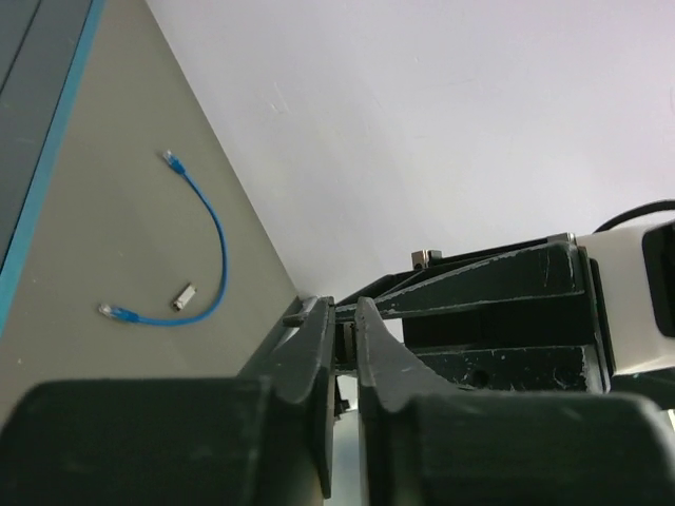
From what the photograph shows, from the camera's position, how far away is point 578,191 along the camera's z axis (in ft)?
2.37

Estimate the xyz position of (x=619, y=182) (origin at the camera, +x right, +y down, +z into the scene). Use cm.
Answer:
(47.7, -12.2, 70.2)

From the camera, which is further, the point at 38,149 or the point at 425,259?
the point at 425,259

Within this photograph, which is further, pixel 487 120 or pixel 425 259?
pixel 487 120

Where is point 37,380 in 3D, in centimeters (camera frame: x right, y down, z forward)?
(-28.7, 11.9, 38.3)

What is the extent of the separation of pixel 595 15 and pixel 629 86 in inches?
4.88

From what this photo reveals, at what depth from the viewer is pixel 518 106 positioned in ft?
2.29

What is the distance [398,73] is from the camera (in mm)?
725

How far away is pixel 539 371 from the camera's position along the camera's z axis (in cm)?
16.2

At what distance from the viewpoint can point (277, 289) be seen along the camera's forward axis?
818mm

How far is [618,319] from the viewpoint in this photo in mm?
166

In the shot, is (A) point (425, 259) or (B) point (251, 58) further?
(B) point (251, 58)

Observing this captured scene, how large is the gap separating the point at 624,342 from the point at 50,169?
0.22 meters

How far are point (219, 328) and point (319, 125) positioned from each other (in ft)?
1.38

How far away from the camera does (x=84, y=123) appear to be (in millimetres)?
522

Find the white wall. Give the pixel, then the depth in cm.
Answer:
[422,127], 74.7 cm

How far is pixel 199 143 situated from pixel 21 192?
654mm

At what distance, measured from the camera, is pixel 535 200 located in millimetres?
745
